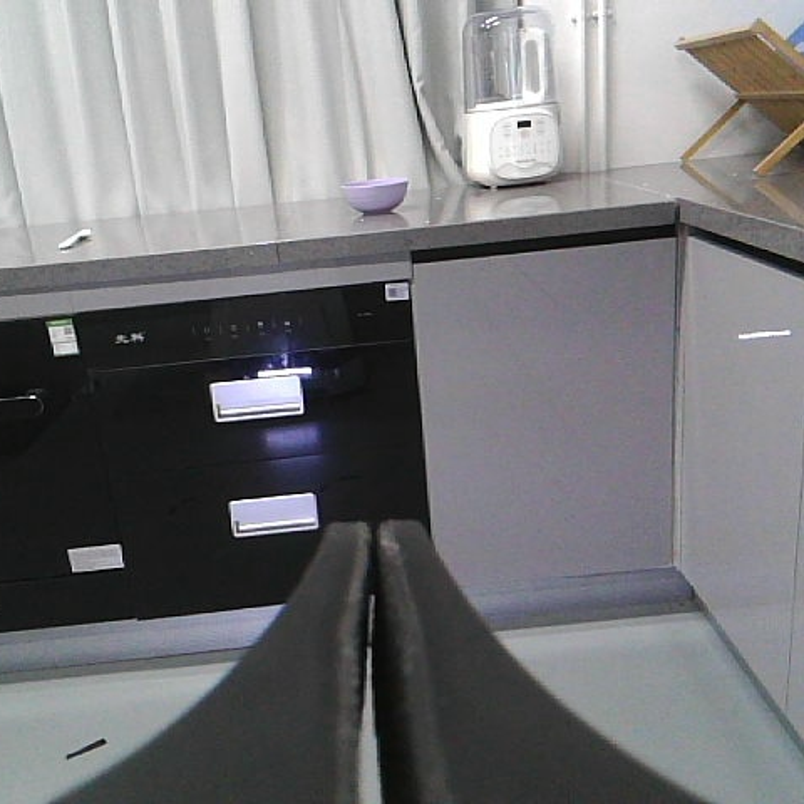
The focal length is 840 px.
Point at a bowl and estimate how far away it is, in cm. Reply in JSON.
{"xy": [374, 196], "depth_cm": 161.0}
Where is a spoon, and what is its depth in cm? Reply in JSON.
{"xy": [72, 240], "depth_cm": 163.4}
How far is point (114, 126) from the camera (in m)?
1.995
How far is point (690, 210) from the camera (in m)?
1.385
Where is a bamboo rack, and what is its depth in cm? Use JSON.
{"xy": [779, 86], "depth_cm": 165.5}
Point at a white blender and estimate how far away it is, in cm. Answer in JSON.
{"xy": [510, 101], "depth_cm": 184.0}
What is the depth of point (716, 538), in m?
1.426
